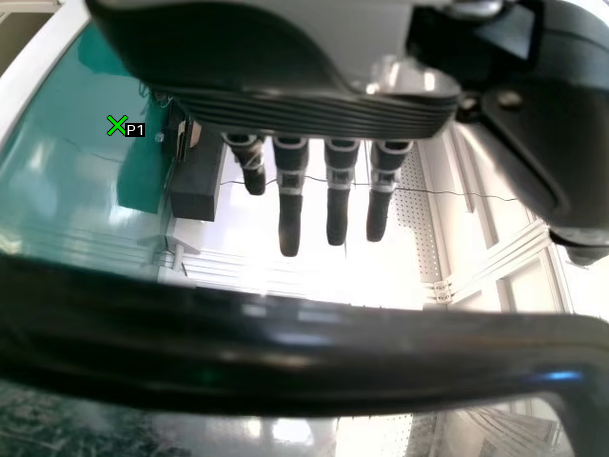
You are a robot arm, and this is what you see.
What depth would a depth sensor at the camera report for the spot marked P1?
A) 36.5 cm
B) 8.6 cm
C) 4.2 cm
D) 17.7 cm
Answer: A
